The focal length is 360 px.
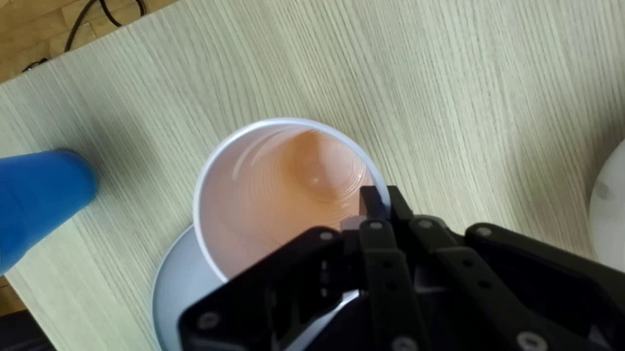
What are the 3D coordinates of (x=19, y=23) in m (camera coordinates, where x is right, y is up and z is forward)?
(-0.832, 0.429, 1.009)

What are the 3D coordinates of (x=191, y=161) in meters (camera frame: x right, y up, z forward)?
(-0.109, 0.013, 0.316)

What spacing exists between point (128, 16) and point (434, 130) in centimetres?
101.7

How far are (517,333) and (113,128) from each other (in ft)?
1.085

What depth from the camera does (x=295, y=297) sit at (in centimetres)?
10.7

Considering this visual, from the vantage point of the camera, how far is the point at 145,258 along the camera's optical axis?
1.132 ft

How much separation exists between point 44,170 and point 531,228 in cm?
40.7

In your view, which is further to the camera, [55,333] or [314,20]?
[55,333]

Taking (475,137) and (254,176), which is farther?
(475,137)

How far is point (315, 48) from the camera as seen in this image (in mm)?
286

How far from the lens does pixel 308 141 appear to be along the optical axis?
0.884 feet

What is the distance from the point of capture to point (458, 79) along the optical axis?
287 mm

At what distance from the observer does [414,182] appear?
1.022ft

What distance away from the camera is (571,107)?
0.290 meters

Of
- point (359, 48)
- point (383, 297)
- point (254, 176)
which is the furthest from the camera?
point (359, 48)

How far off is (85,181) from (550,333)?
34.6 centimetres

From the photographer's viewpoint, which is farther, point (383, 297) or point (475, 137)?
point (475, 137)

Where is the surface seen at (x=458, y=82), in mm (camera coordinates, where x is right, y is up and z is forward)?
(115, 75, 288)

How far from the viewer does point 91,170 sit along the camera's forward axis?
12.67 inches

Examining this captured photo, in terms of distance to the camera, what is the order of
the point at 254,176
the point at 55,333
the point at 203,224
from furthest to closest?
the point at 55,333 > the point at 254,176 > the point at 203,224

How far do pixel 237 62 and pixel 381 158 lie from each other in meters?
0.144

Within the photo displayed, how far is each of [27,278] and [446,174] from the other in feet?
1.366

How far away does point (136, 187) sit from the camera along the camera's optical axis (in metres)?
0.326
